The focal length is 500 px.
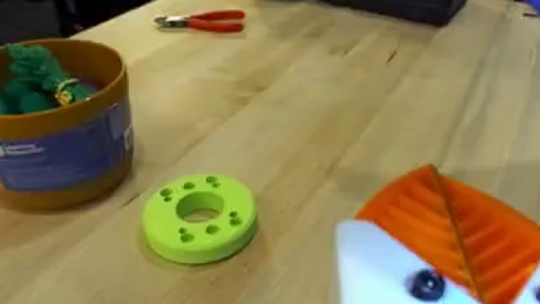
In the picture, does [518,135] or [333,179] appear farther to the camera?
[518,135]

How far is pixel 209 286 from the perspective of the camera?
0.361m

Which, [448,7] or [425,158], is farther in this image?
[448,7]

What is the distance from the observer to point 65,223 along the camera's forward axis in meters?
0.419

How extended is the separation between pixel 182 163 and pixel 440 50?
0.419 metres

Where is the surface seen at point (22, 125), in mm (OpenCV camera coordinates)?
(-173, -18, 369)

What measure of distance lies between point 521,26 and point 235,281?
2.170 ft

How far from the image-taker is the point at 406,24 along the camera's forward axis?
2.555ft

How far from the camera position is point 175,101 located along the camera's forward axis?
1.919ft

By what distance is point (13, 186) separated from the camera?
40.9cm

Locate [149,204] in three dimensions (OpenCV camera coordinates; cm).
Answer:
(-9.5, 4.2, 40.7)

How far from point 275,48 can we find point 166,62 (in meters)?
0.149

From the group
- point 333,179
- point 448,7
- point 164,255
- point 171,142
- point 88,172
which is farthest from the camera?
point 448,7

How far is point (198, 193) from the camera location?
1.368 ft

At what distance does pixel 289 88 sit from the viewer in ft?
1.992

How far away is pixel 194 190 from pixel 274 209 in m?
0.068

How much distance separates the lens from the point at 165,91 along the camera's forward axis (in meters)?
0.604

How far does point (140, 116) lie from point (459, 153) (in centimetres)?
33.9

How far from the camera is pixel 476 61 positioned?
66.7cm

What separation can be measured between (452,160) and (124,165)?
30.8 centimetres

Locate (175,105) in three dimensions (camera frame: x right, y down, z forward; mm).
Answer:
(-106, -52, 576)

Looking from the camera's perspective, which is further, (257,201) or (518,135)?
(518,135)

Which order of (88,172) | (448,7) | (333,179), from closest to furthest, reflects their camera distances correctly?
(88,172)
(333,179)
(448,7)
